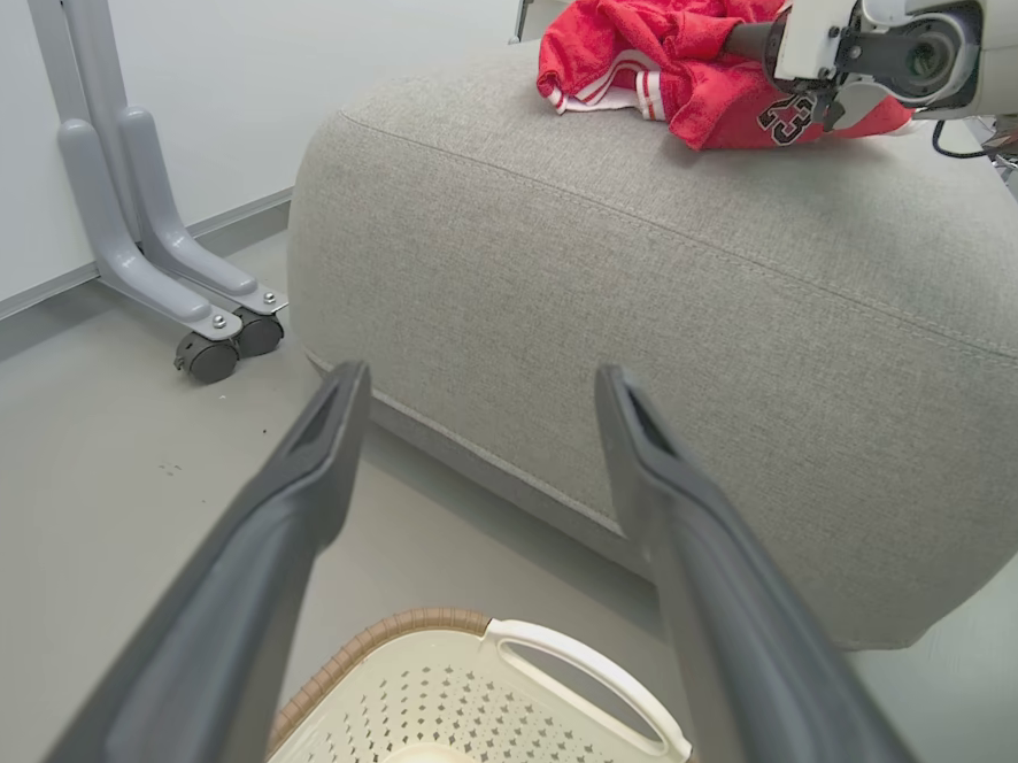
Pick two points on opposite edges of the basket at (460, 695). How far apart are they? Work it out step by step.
Actual size ≈ 17.4 cm
Edges: (297, 695), (652, 695)
Size in pixels = 652 − 297 = 355 px
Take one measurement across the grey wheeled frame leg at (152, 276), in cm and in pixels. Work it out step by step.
Actual size ≈ 27.3 cm
Edges: (64, 161), (227, 374)
Size in pixels = √((227 − 64)² + (374 − 161)²) = 268 px
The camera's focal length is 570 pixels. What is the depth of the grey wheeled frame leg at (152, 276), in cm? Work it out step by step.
Depth = focal length × actual size ÷ size in pixels = 570 × 27.3 ÷ 268 = 58.1 cm
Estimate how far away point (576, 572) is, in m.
0.508
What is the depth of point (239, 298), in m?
0.652
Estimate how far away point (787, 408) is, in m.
0.308
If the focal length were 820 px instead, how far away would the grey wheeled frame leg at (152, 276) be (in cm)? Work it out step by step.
Depth = focal length × actual size ÷ size in pixels = 820 × 27.3 ÷ 268 = 83.5 cm
